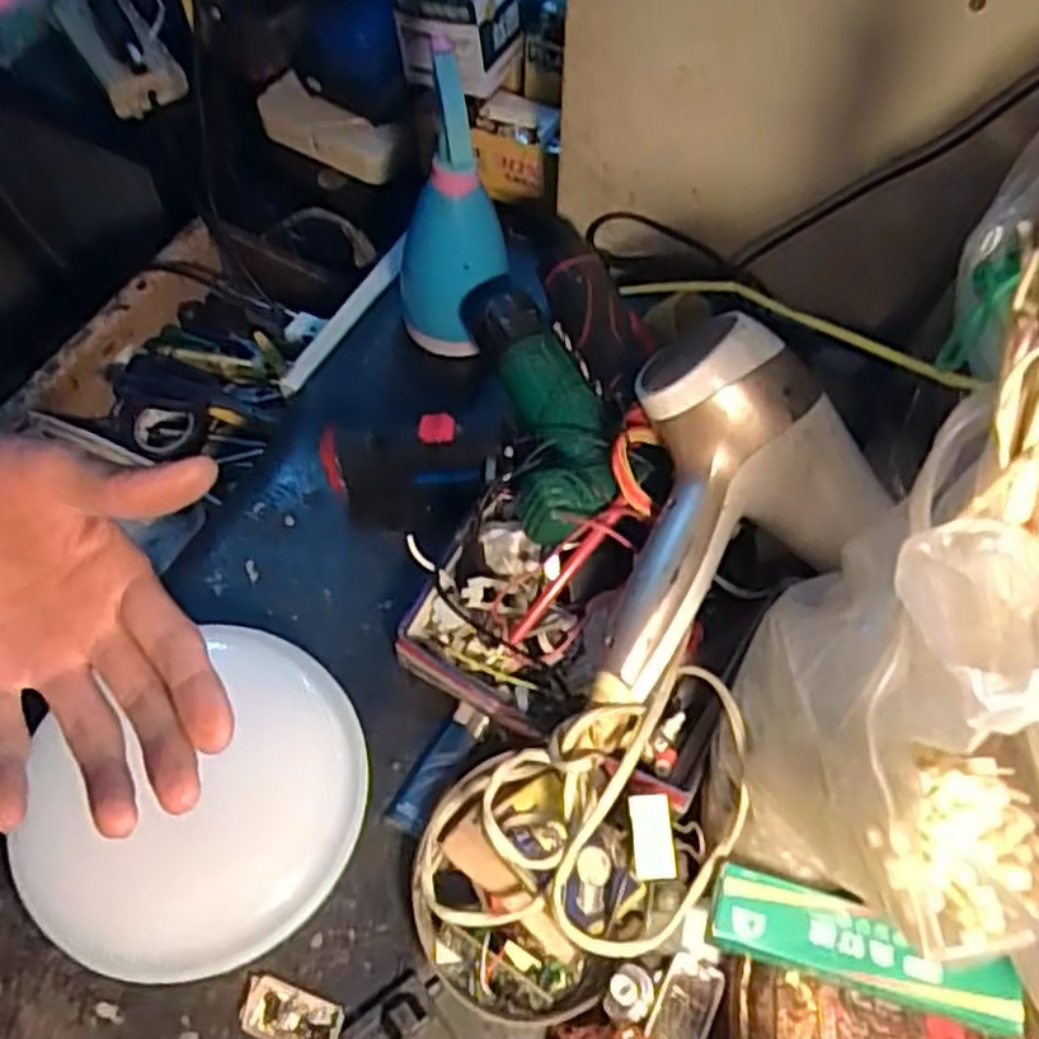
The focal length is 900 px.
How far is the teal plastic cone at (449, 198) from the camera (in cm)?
61.7
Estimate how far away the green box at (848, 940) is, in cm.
43.3
